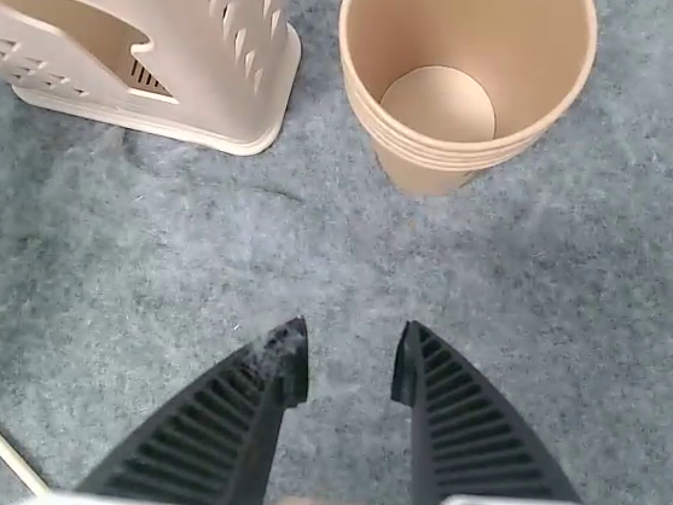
Input: Camera-to-spot at pixel [651, 326] range (cm)? Just the number.
Output: 24.7
Input: Estimate the camera's range to the spot at pixel [518, 0]. Answer in cm. Just the number.
Output: 18.8
Input: What's the straight distance from the cups at [469, 68] over to the spot at pixel [399, 297] (cm)? Just the number.
Output: 11.1
Input: the depth at the cups at [469, 68] (cm)? Just the number.
Output: 25.3
